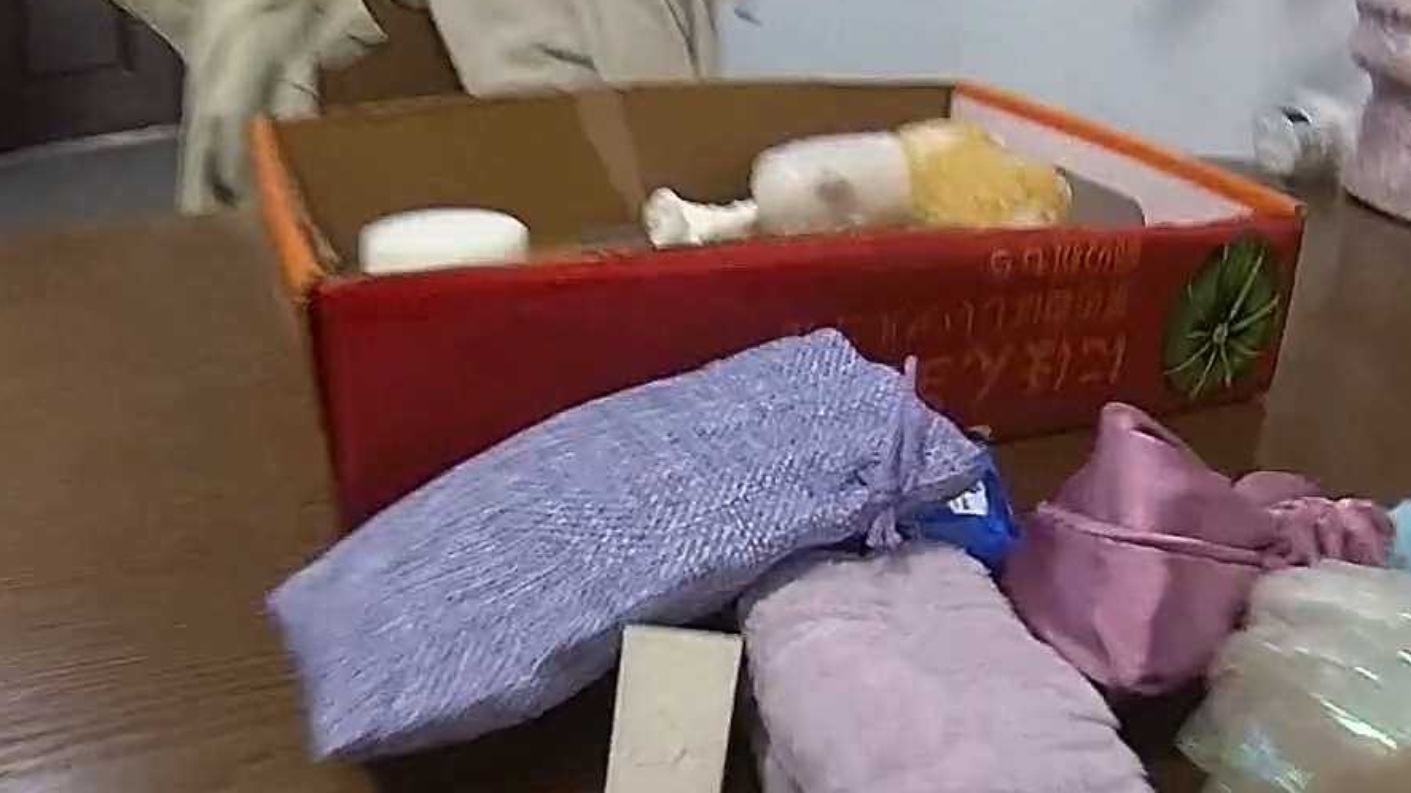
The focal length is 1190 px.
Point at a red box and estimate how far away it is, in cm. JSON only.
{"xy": [1150, 300], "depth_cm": 33.7}
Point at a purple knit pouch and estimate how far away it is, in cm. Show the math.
Position in the image: (488, 594)
Edge pixels: (302, 684), (911, 388)
Apparent size = √((911 − 302)² + (684 − 388)²) = 677 px
True size ≈ 13.3 cm
Distance = focal length × true size / apparent size = 1190 × 13.3 / 677 = 23.4 cm
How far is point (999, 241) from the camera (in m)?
0.31
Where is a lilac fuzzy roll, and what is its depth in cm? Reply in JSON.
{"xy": [894, 674], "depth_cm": 19.3}
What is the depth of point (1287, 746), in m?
0.18
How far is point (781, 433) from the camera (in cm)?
23.3
